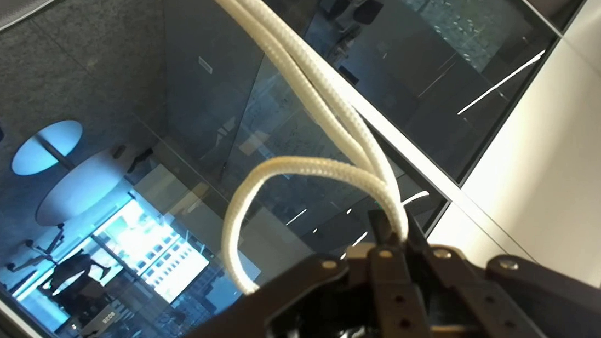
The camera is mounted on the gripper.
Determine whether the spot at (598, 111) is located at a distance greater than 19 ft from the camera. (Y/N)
N

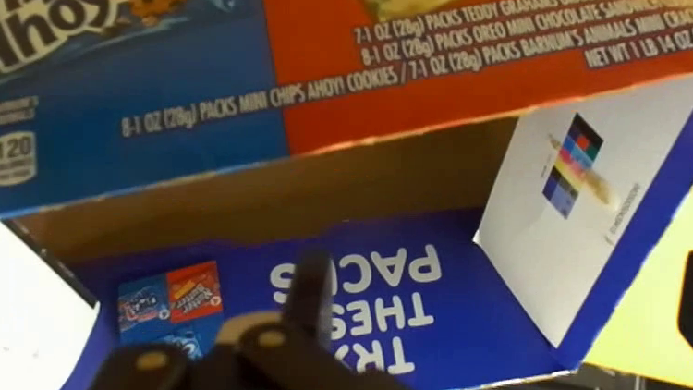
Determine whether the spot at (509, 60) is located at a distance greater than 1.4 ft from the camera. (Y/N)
N

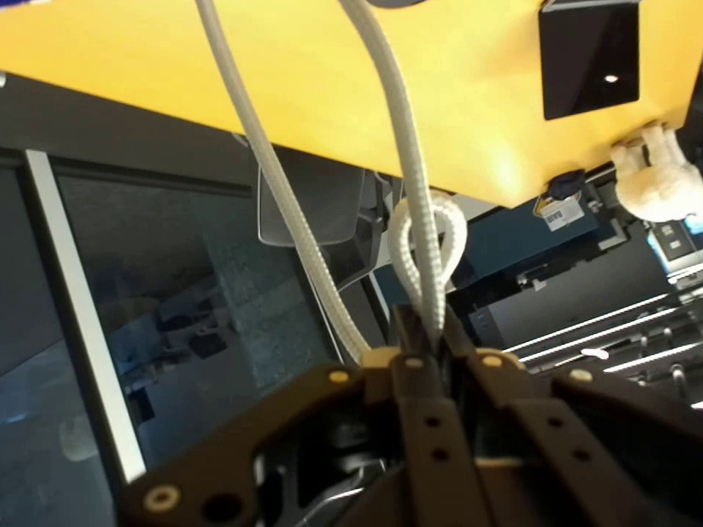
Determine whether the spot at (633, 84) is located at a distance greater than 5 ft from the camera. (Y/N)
N

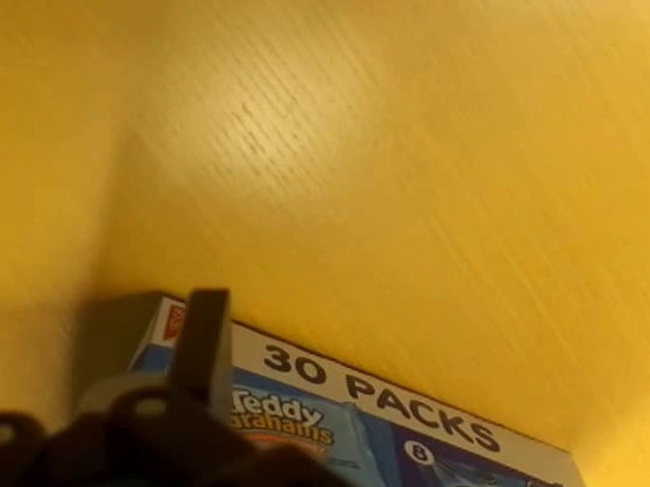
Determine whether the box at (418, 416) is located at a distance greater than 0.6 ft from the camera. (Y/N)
Y

